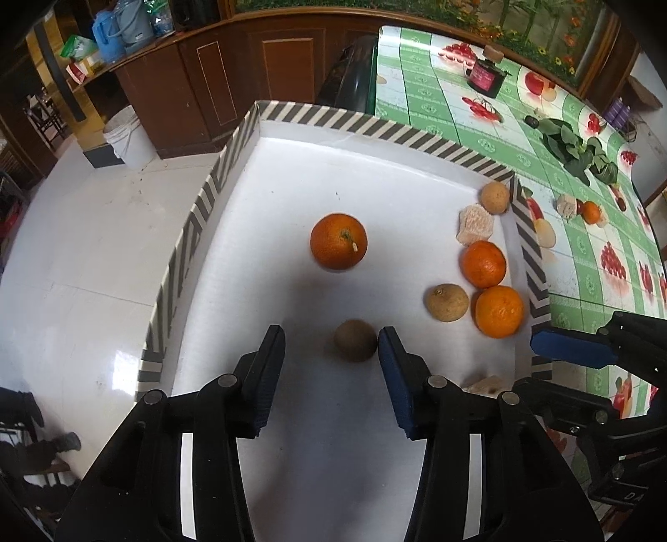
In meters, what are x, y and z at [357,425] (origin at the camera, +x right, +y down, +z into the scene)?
(0.014, 0.083, 0.121)

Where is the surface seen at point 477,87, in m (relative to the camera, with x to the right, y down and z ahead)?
(0.245, -0.307, 0.290)

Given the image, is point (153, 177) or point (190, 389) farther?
point (153, 177)

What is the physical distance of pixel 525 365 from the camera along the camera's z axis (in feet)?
0.427

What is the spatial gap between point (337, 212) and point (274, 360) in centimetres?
10.6

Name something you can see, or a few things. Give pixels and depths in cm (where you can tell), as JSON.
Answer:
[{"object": "white tray", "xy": [375, 192], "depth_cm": 17.8}, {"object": "small brown round fruit", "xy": [355, 340], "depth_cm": 13.0}, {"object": "green fruit-print tablecloth", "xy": [583, 259]}, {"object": "tan round fruit", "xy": [447, 296], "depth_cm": 13.6}, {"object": "dark jar", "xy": [483, 77], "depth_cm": 26.7}]

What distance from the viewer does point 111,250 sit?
0.984 m

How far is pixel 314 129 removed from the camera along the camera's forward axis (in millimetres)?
176

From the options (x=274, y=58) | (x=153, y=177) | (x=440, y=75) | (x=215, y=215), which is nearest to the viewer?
(x=215, y=215)

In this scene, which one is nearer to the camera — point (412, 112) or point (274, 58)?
point (412, 112)

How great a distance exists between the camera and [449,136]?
0.768 ft

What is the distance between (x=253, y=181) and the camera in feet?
0.553

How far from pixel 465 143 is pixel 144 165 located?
174.5cm

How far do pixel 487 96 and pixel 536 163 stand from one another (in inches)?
6.44

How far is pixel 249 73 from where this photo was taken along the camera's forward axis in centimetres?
91.2

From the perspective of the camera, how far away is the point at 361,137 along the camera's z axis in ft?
0.582

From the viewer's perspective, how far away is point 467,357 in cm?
14.0

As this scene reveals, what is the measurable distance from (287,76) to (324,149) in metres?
1.153
